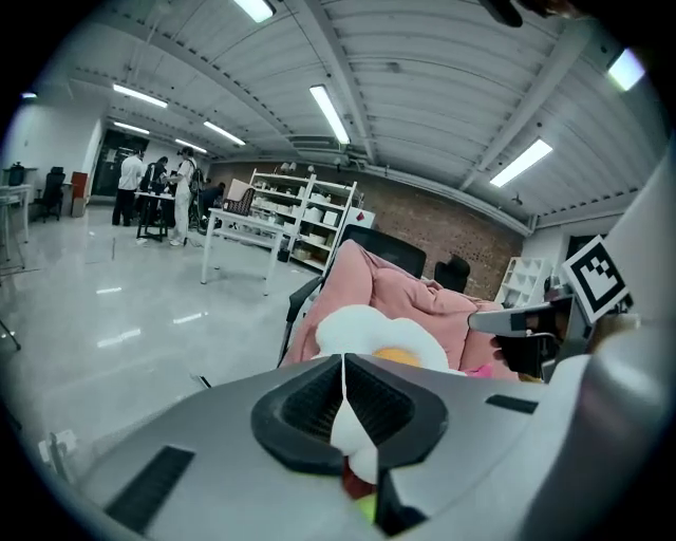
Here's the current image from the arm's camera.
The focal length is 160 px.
i need the depth for the surface at (339, 229)
3.00 m
need distance the surface at (296, 279) to the surface at (420, 219)
2.76 m
How far does the camera sit from the surface at (296, 266)?
3.22 m
The surface at (296, 279) vs the surface at (458, 352), which is nearer the lens?
the surface at (458, 352)
